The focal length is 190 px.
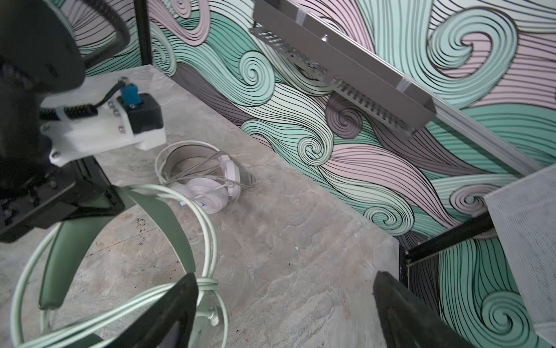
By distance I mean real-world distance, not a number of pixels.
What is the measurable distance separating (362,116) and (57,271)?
0.619 meters

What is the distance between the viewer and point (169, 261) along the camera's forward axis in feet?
1.306

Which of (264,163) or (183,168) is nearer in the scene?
(183,168)

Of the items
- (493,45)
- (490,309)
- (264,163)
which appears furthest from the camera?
(264,163)

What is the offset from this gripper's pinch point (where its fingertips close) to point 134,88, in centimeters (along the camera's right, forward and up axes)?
(-14.8, 9.7, 12.6)

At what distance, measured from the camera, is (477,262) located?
1.638 ft

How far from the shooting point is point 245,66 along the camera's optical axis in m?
0.632

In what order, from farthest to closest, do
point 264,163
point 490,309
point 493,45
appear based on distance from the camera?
point 264,163 → point 490,309 → point 493,45

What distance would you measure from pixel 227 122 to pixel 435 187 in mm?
701

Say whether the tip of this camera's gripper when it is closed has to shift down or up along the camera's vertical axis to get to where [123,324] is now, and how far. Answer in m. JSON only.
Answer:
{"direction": "down", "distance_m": 0.186}

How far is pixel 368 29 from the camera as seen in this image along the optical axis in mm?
447

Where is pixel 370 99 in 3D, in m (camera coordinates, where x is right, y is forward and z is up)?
(0.161, 0.372, 0.127)

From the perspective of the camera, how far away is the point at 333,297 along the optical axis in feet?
1.582

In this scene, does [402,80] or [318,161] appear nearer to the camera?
[402,80]

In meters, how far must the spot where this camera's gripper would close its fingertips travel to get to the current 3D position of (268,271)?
0.405

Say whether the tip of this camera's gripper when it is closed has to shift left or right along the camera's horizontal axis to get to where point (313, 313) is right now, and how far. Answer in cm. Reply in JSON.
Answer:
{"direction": "right", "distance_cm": 6.2}

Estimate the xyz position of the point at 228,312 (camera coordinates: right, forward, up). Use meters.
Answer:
(-0.113, 0.385, -0.260)

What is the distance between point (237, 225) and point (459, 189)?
0.601 meters

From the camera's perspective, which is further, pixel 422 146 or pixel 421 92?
pixel 422 146

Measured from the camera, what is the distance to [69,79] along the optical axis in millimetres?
117

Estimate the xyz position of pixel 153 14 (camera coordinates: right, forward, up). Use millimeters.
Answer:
(-459, 677, 509)

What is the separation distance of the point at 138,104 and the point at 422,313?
25.8 centimetres

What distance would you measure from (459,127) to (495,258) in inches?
12.27

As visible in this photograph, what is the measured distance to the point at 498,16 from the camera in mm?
354

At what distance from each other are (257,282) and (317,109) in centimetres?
47.0

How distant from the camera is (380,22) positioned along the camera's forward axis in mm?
432

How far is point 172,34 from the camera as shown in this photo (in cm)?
68.8
